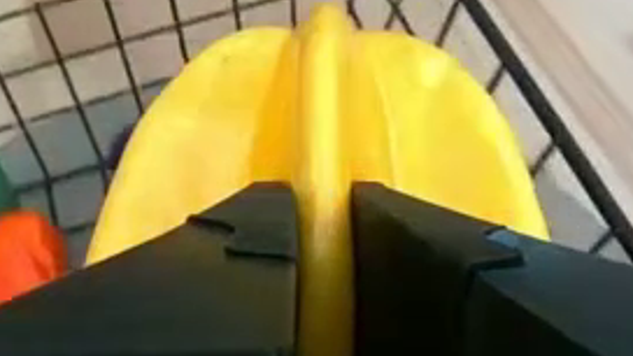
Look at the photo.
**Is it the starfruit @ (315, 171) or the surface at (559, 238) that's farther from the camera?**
The surface at (559, 238) sits farther back.

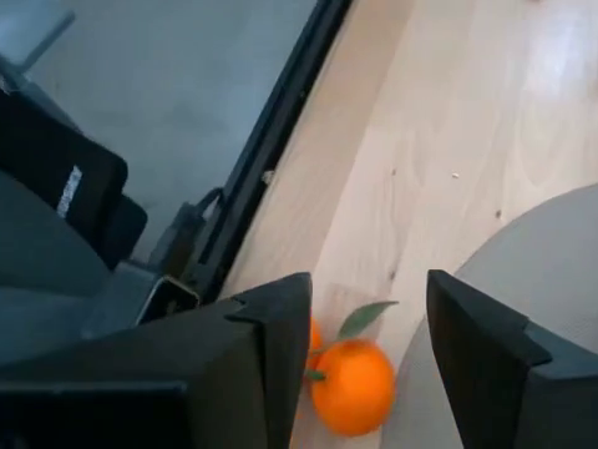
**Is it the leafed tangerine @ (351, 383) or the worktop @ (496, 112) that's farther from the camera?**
The worktop sits farther back.

